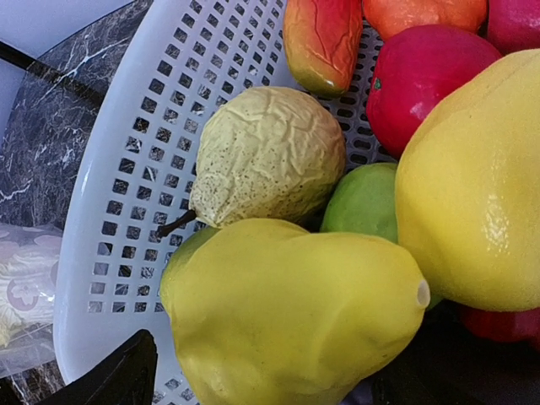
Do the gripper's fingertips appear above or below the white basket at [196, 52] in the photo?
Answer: below
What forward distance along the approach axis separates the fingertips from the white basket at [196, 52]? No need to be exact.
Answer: 10cm
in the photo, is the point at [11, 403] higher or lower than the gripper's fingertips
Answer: lower
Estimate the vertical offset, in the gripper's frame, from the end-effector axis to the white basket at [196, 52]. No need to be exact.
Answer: 10cm up
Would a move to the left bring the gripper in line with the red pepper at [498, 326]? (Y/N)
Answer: N
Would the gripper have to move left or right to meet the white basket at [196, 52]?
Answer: left
